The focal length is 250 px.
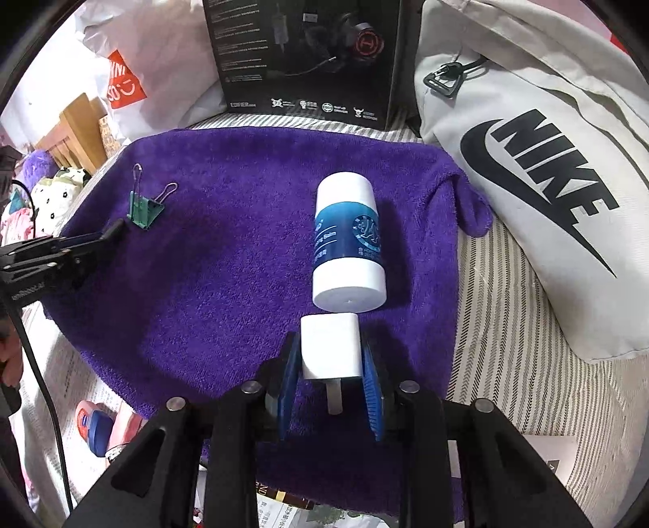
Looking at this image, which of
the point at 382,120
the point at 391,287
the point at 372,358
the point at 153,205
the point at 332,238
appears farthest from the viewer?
the point at 382,120

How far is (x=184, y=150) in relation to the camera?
19.3 centimetres

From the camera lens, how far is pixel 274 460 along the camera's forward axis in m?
0.096

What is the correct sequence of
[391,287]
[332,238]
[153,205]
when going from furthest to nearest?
[153,205], [391,287], [332,238]

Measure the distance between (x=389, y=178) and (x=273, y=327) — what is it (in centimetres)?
12.6

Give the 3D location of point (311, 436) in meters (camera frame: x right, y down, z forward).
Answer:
(-0.009, 0.078, 0.104)

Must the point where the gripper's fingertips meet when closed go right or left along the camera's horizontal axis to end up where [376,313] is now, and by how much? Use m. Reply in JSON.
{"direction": "right", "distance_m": 0.025}

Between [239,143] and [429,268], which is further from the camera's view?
[239,143]

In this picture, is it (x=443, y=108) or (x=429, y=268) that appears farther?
(x=443, y=108)

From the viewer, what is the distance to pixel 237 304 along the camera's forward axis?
13.8 cm

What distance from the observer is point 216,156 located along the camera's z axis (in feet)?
0.631

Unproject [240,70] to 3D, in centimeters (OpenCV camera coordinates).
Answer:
(-10.3, -23.9, 20.1)

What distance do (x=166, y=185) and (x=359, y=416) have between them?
0.820 feet

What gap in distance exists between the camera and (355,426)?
0.106 m

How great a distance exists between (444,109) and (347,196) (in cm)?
13.6

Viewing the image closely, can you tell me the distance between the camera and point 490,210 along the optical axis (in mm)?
165

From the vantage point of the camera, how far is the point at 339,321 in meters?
0.106

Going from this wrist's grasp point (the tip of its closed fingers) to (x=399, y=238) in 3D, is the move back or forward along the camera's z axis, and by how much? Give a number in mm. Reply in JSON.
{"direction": "forward", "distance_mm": 25}

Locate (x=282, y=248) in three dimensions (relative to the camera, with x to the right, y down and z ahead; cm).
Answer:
(-3.0, -1.8, 15.5)

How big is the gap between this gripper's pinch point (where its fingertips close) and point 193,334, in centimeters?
8.3

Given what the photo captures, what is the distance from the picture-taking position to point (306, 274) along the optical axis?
14.6 centimetres

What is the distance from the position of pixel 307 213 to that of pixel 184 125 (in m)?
0.257

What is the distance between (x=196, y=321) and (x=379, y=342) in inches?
4.25

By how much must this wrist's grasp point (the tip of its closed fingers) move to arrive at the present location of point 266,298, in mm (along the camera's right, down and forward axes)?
(-38, -24, 11)

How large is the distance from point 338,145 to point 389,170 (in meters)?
0.041

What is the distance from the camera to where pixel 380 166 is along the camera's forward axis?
0.533 feet

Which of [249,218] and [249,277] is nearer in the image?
[249,277]
